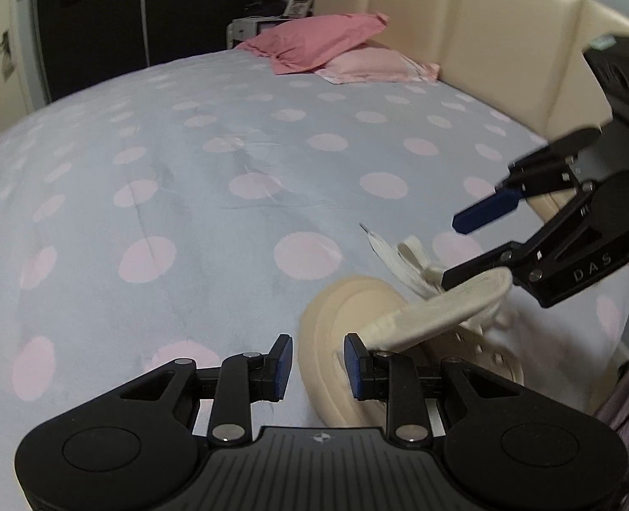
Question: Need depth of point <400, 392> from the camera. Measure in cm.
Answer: About 7.7cm

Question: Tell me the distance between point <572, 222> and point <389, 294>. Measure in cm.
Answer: About 15.2cm

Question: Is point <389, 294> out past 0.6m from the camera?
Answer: Nope

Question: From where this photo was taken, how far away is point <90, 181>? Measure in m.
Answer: About 0.434m

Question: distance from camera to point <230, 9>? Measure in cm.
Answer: About 172.4cm

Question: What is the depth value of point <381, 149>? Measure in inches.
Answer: About 20.8in

